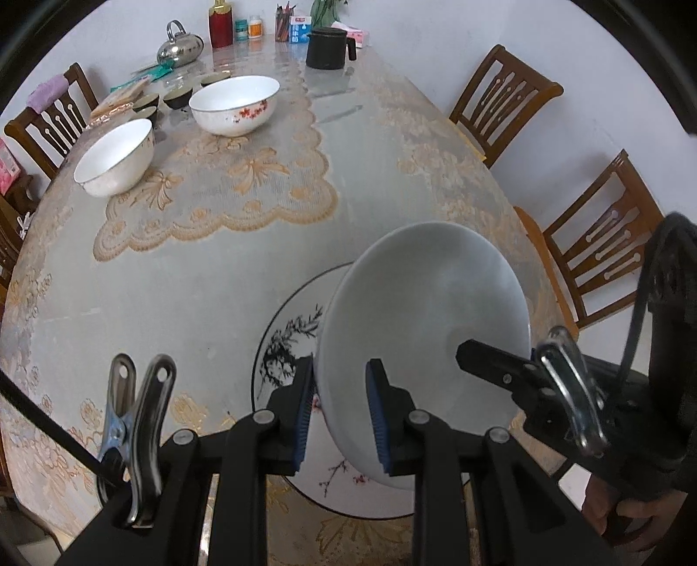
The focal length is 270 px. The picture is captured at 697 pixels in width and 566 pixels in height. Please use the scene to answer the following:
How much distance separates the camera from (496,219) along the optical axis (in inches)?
11.81

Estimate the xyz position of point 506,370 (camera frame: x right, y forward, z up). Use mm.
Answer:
(84, 110, -36)

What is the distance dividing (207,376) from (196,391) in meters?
0.016

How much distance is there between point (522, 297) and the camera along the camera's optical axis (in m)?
0.127

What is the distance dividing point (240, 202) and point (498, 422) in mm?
296

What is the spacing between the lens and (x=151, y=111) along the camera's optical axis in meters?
0.285

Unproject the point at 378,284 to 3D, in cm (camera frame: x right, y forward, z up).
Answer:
(2.1, 13.9, 0.7)

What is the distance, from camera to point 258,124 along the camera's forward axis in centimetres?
28.7

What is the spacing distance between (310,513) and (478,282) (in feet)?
0.670

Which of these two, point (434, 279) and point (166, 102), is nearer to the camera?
point (434, 279)

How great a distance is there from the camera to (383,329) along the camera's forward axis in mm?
144

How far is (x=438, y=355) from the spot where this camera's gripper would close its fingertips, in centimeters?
6.5

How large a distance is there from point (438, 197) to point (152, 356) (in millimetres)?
351

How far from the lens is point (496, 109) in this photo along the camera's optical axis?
738 millimetres

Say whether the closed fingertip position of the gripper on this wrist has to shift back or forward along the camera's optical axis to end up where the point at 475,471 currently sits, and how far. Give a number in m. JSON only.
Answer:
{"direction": "back", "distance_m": 0.068}

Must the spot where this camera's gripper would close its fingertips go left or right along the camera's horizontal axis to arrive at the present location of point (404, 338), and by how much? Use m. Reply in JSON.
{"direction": "right", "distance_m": 0.039}

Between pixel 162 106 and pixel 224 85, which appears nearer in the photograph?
pixel 224 85

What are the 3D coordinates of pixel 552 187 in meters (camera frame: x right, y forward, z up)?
(0.835, 0.721, 0.428)

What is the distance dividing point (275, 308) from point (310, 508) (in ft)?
0.548

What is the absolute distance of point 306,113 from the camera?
345 mm

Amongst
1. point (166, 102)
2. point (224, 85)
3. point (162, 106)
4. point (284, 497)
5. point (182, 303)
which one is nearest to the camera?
point (284, 497)

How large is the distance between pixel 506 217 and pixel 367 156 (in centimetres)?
20.8

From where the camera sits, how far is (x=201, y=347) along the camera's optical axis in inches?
7.74

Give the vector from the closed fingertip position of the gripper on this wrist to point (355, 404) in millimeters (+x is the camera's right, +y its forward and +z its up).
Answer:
(9, -9, -17)

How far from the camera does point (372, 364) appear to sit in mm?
114

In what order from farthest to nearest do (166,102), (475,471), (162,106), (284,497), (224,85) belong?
(162,106) → (166,102) → (224,85) → (284,497) → (475,471)

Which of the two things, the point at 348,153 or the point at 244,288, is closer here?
the point at 244,288
